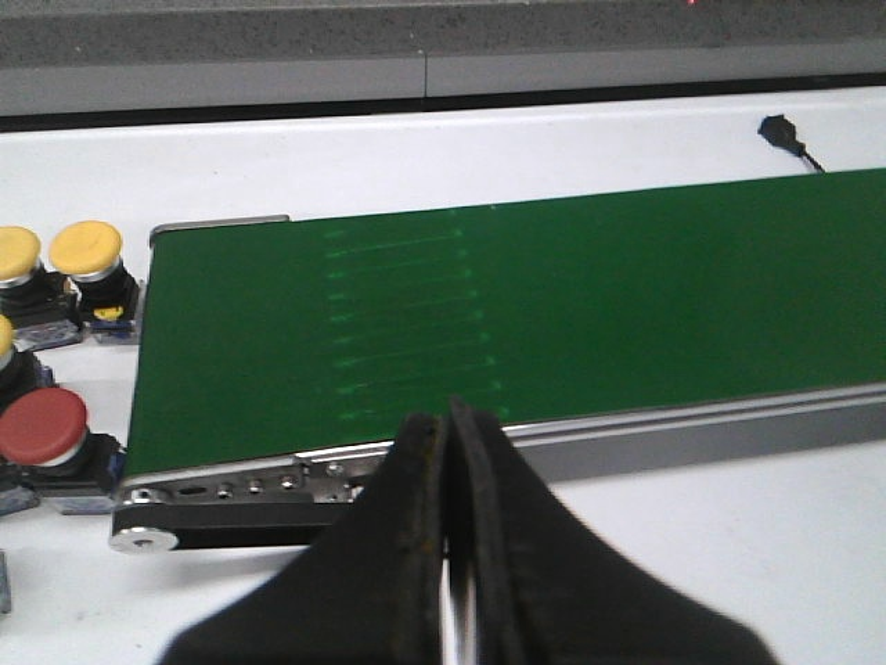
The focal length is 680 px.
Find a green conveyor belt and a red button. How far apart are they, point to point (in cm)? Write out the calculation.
Green conveyor belt: pixel (296, 335), depth ≈ 35.1 cm
Red button: pixel (44, 423), depth ≈ 30.9 cm
Difference across the image ≈ 11.0 cm
Depth difference = 35.1 - 30.9 = 4.2 cm
Total distance = √(difference across the image² + depth difference²) = √(11.0² + 4.2²) = 11.8 cm
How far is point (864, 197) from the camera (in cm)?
42.7
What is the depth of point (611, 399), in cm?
33.4
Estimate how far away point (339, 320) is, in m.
0.358
